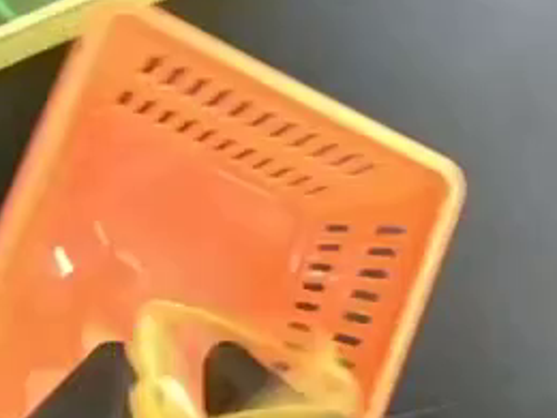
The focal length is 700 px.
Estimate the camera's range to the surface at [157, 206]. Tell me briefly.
I'd estimate 23.5 cm.
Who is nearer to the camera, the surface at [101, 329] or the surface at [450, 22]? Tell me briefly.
Closer: the surface at [101, 329]
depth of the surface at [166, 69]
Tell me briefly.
19.8 cm.
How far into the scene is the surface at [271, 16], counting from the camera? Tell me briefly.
Roughly 26.1 cm from the viewpoint.
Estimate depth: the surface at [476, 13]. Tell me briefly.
Around 29.8 cm.
